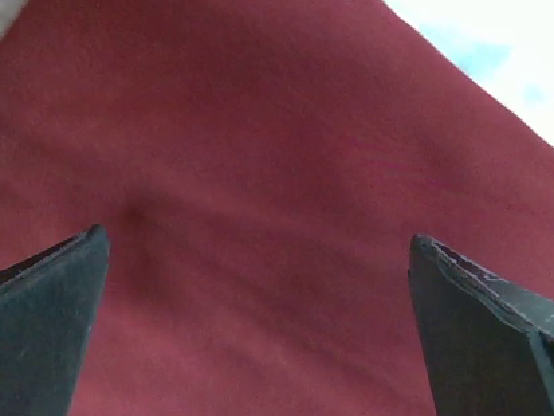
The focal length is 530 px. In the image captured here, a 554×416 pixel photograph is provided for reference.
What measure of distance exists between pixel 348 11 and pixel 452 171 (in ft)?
0.21

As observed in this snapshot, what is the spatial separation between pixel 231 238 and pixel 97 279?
4.6cm

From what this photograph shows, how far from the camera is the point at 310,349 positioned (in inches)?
7.59

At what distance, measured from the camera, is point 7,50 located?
5.75 inches

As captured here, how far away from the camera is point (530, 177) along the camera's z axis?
17.8cm

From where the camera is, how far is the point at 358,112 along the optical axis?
162mm

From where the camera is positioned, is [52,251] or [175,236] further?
[175,236]

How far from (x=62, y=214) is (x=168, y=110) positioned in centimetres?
4.8

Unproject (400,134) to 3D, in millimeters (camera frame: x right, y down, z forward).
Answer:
(39, -23, 167)

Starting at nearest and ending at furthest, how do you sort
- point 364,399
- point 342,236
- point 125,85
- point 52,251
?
point 52,251 → point 125,85 → point 342,236 → point 364,399

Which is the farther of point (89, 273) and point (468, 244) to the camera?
point (468, 244)

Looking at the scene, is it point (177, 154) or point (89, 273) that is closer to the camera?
point (89, 273)

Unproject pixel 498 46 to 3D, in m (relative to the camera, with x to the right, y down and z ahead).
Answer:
(0.069, -0.050, 0.160)

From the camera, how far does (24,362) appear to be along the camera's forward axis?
0.10 meters

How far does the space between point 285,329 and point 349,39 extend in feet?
0.33

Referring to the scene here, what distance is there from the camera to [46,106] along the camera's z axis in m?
0.15

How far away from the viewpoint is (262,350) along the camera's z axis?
191 mm

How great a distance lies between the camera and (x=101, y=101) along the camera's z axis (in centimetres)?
15.3

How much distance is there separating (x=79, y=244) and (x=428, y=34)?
11.7 centimetres

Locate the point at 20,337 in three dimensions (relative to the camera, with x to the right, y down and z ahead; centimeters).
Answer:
(-5.0, 2.5, 10.3)

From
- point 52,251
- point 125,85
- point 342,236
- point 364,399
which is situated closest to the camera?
point 52,251

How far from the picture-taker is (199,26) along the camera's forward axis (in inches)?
5.80

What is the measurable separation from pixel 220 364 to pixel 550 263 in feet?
0.41
